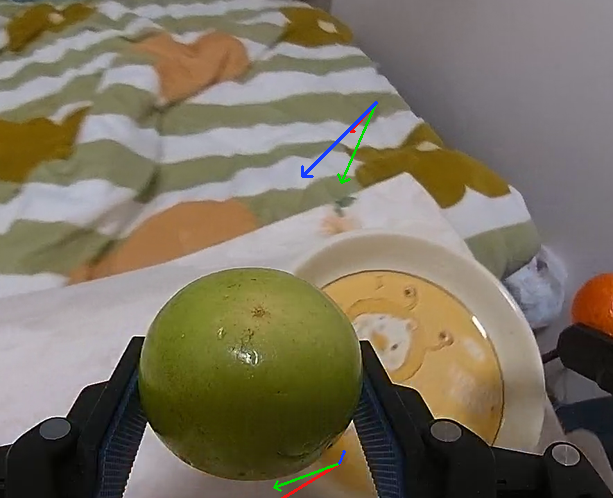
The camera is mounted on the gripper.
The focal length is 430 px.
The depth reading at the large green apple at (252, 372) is 7 cm.
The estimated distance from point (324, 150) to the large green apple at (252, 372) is 57 cm.
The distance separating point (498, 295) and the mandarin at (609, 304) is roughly 16 cm.
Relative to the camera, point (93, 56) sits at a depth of 68 cm.
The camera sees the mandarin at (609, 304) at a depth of 13 cm.
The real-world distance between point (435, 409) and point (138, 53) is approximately 71 cm.
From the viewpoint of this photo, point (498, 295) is 29 cm away.
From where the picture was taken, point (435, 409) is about 26 cm away.
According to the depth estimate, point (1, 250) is 39 cm from the camera.
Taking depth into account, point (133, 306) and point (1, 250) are 27 cm apart.
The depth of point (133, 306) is 26 cm.
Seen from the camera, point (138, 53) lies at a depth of 66 cm.
